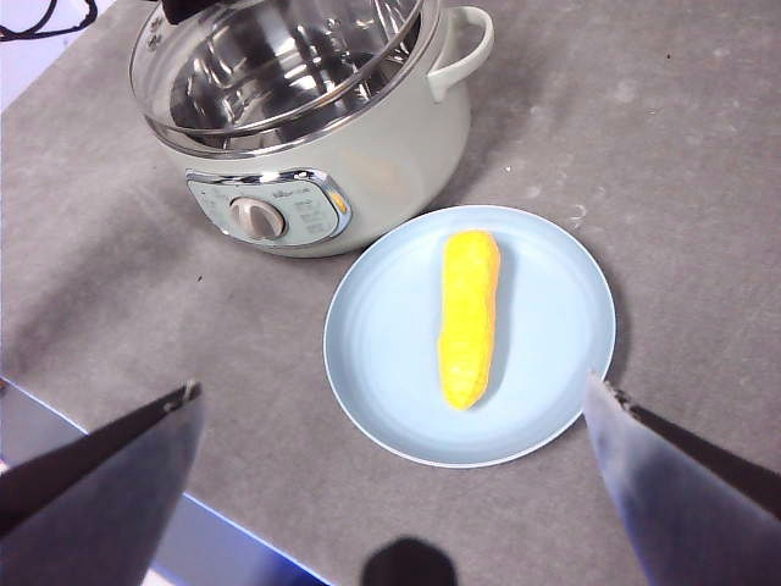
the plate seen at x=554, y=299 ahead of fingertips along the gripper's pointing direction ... 24.7 cm.
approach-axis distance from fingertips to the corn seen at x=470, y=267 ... 24.7 cm.
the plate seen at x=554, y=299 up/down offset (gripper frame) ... Down: 7.5 cm.
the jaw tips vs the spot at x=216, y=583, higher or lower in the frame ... Higher.
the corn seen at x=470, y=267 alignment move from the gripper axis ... Right: 5.0 cm, then down: 5.1 cm.
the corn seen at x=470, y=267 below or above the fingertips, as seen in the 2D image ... Above.
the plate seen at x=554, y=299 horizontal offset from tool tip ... Right: 11.0 cm.
